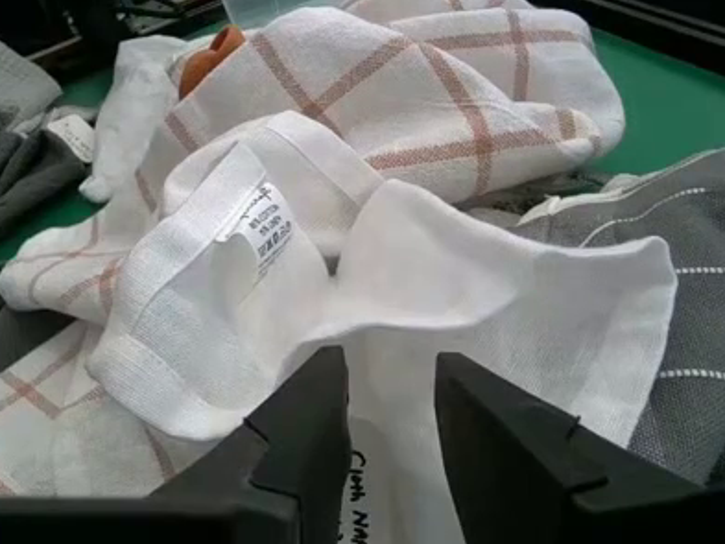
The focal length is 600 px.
How far is pixel 294,480 from me, looking through this camera? Answer in m. Answer in a sentence.
Answer:
It's about 0.060 m away.
Which one is more in the foreground, pixel 179,32 or pixel 711,181? Answer in a sentence.
Answer:
It looks like pixel 711,181 is nearer.
Pixel 465,268 closer than pixel 104,233? Return a boolean.
Answer:
True
Find the depth of pixel 318,185. Answer in m. Answer in a sentence.
Answer:
Its depth is about 0.209 m.
